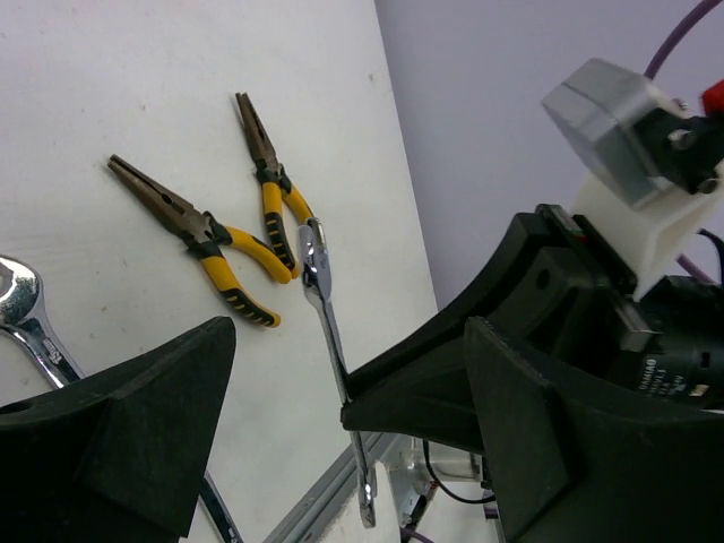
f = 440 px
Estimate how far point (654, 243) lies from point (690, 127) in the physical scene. 3.7 cm
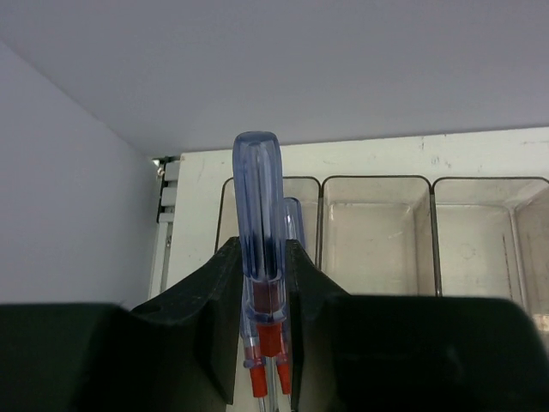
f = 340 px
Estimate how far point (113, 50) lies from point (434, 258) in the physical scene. 25.8 cm
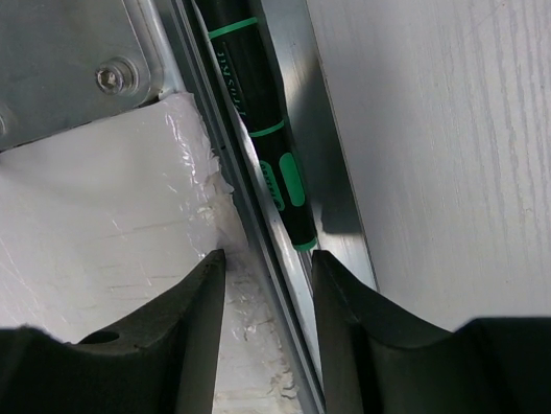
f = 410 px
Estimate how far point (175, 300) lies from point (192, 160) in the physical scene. 5.5 cm
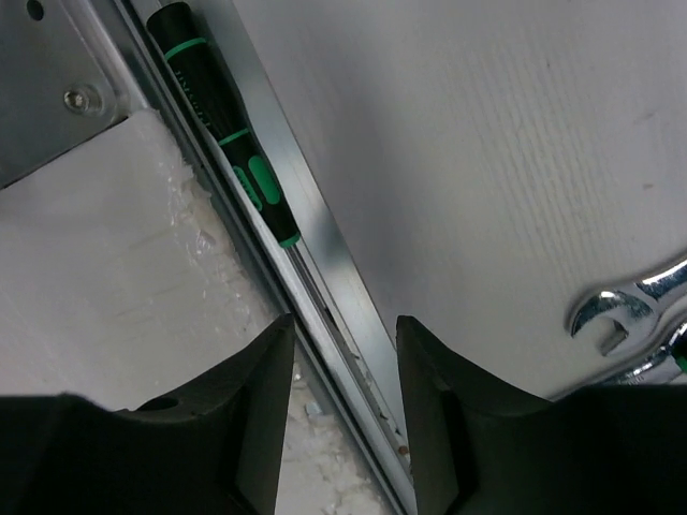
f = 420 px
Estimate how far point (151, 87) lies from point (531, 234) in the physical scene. 14.9 cm
